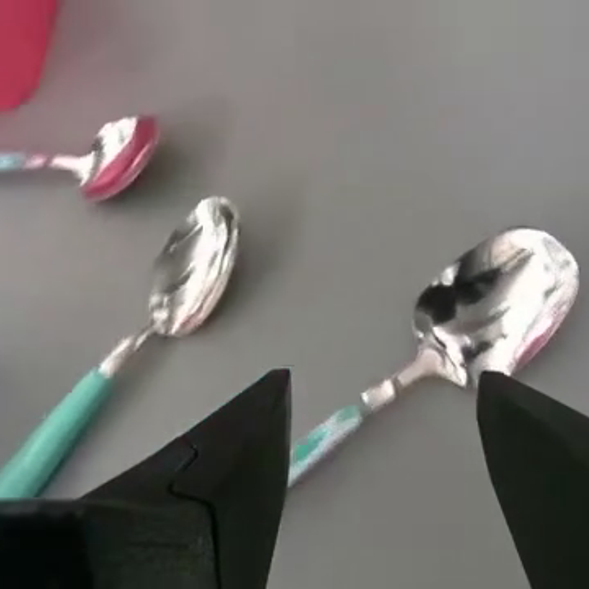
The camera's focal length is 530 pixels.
Q1. Looking from the camera, should the label 'the green-handled spoon seen at (188, 270) is on the left of the silver-bowled spoon seen at (498, 303)' be rejected?
[A] yes
[B] no
A1. B

Q2. If a person described the silver-bowled spoon seen at (498, 303) as being to the left of the green-handled spoon seen at (188, 270) here, did they make an error?
[A] yes
[B] no
A2. A

